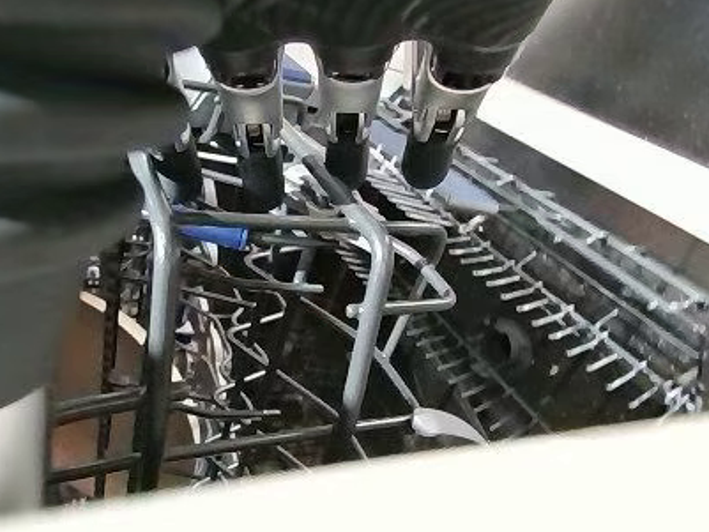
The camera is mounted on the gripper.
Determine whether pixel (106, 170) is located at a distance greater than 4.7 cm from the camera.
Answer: Yes
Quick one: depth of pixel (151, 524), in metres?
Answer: I'd say 0.082 m.
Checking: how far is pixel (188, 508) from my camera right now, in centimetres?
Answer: Roughly 8.6 cm from the viewpoint.
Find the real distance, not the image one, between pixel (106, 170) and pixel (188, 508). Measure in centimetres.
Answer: Around 5.6 cm.
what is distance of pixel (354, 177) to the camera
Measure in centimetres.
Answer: Roughly 18.8 cm from the viewpoint.
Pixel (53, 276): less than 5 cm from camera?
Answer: No
